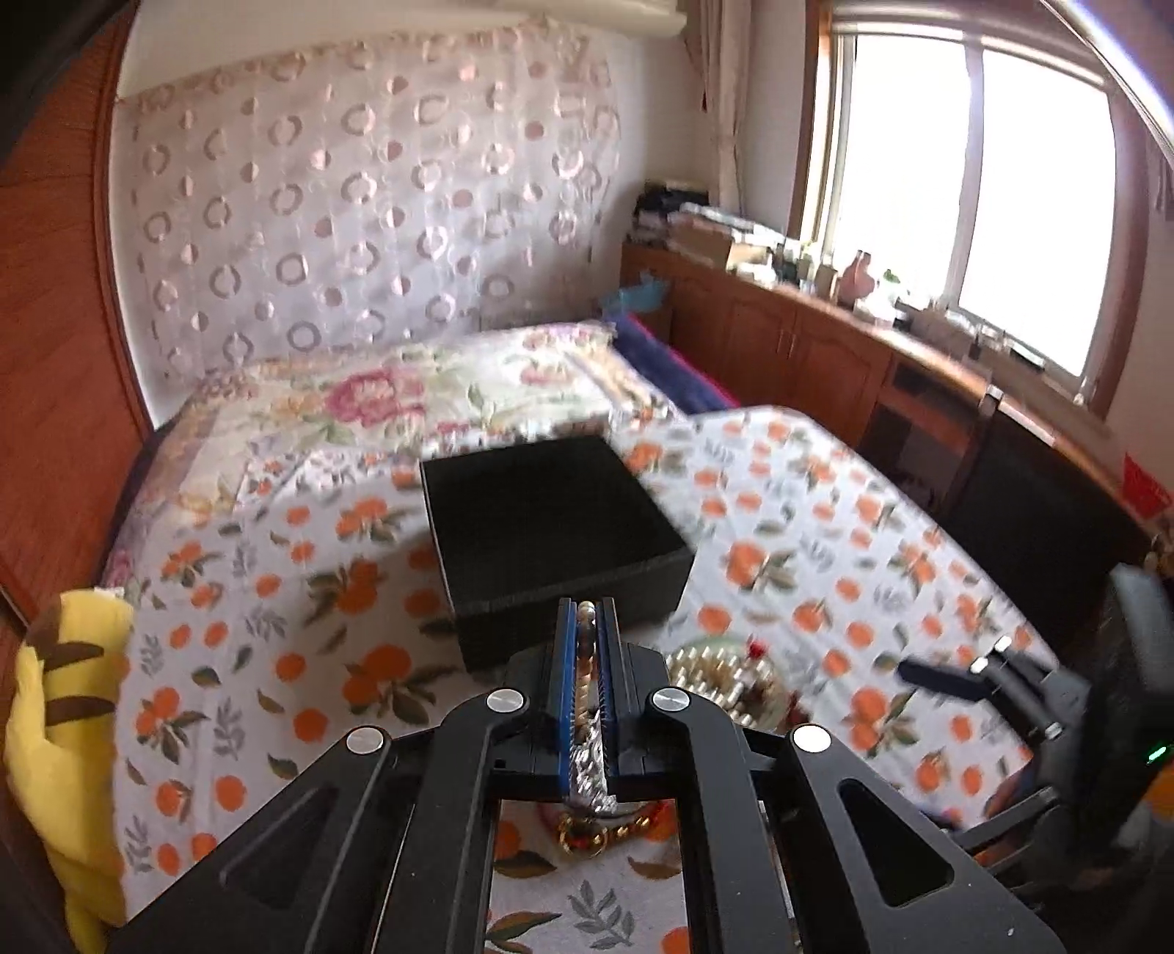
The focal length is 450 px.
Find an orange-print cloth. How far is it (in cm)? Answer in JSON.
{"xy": [291, 621], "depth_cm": 23.2}
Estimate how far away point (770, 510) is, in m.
0.352
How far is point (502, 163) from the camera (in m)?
1.559
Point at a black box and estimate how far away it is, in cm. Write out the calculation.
Location: (532, 525)
Opposite edges: (441, 568), (661, 512)
Size in pixels = sqrt((661 - 441)^2 + (568 - 512)^2) = 227 px
Real size: about 14.2 cm
Distance = focal length * real size / size in pixels = 450 * 14.2 / 227 = 28.1 cm
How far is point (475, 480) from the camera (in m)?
0.291
